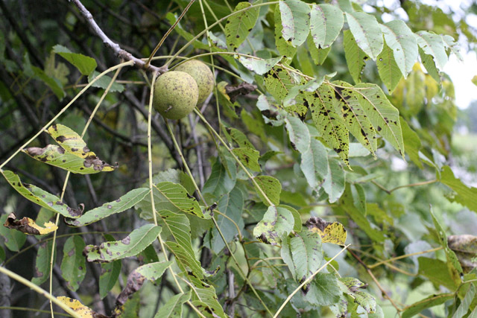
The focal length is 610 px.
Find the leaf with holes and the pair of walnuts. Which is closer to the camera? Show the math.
Leaf with holes: at (110, 208), depth ~ 60.7 cm
Pair of walnuts: at (182, 88), depth ~ 69.9 cm
Compare the depths: 60.7 < 69.9
Answer: leaf with holes
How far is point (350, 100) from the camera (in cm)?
67.7
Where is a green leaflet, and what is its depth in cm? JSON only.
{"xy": [68, 160], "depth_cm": 61.6}
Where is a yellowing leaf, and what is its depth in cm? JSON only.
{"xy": [28, 226], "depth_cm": 59.3}
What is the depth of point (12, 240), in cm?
80.9
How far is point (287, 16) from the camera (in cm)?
68.1
